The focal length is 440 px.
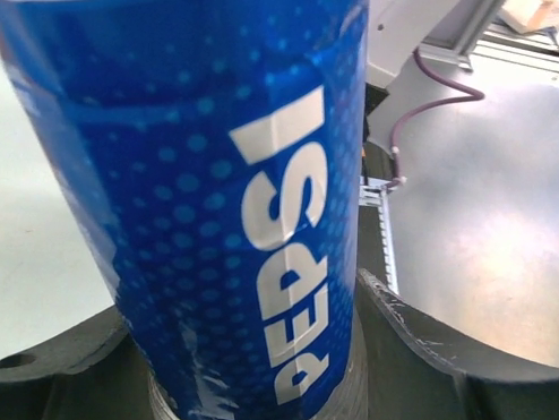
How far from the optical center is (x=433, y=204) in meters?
0.54

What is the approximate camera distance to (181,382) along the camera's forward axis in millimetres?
85

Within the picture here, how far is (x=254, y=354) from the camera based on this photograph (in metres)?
0.08

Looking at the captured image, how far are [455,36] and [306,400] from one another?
76.1 centimetres

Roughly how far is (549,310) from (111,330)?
52.3cm

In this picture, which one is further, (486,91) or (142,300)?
(486,91)

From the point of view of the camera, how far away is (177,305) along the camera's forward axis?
0.07 m

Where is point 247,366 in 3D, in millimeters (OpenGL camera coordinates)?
(-6, -28, -79)

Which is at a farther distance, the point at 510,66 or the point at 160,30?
the point at 510,66

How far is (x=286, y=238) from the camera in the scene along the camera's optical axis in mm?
66

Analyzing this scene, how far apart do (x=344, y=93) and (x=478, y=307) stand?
46.7 centimetres

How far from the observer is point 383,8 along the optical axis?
14.52 inches

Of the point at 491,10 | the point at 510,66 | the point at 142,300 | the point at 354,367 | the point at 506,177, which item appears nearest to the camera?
the point at 142,300

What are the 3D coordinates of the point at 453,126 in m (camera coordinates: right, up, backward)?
(0.245, 0.118, -0.631)

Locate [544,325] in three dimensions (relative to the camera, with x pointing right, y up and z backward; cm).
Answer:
(28.6, -12.5, -47.4)

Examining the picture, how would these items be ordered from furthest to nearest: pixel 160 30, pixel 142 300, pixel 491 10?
pixel 491 10 → pixel 142 300 → pixel 160 30

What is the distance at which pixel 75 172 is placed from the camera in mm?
58

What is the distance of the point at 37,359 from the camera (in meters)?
0.08

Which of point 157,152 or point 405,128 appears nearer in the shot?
point 157,152

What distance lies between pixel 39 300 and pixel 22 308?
0.01 meters

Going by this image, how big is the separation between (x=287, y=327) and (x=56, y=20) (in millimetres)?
56

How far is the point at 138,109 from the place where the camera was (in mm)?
51

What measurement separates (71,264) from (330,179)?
39.7cm
